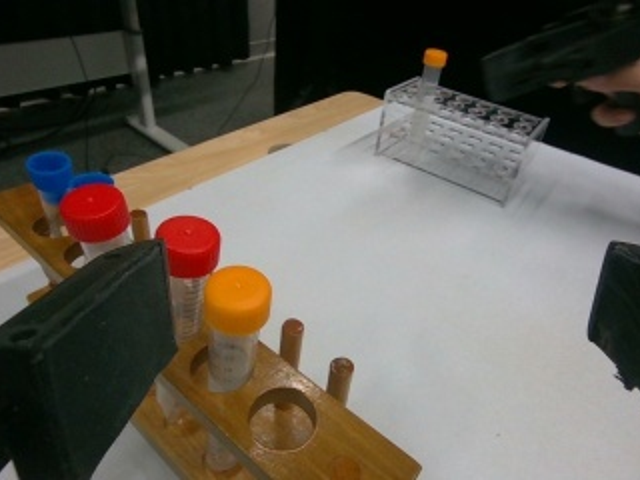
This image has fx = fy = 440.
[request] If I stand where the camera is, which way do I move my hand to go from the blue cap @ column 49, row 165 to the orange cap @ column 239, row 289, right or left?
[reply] right
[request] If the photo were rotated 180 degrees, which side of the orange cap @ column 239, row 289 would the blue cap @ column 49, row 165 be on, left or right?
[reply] right
